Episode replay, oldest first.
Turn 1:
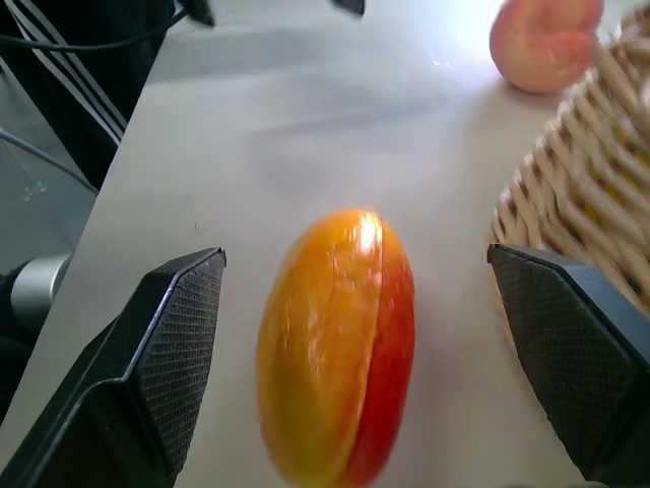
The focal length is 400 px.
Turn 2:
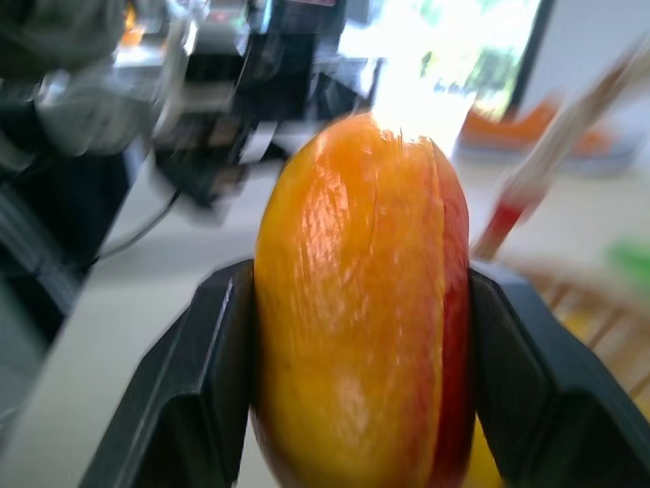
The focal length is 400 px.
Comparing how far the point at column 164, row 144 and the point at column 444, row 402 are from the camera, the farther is the point at column 164, row 144.
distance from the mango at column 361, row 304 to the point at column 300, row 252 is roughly 1.5 cm
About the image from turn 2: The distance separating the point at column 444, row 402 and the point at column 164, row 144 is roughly 24.4 cm.
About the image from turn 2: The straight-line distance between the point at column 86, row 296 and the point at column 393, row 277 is 36.0 cm.
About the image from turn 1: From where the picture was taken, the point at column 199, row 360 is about 8.1 cm away.
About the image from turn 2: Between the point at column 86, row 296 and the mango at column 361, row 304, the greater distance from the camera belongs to the point at column 86, row 296.
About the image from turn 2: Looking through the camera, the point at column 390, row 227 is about 7.1 cm away.
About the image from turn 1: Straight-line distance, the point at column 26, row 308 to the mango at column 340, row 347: 27.9 cm.
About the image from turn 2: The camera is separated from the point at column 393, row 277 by 6.8 cm.
